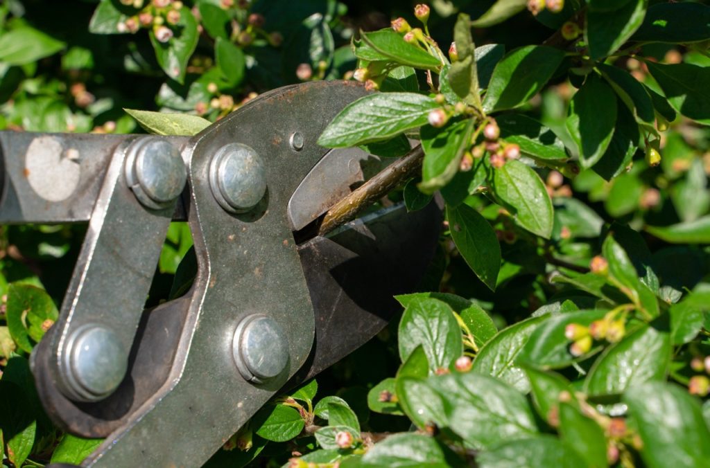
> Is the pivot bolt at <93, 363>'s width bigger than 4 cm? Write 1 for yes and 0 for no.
0
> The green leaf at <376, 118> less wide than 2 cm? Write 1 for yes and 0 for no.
1
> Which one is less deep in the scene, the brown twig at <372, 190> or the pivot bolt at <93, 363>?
The pivot bolt
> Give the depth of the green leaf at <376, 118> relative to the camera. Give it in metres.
0.263 m
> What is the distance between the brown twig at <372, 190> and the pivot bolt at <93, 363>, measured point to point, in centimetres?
7.8 cm
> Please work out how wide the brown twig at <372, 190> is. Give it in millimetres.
5 mm
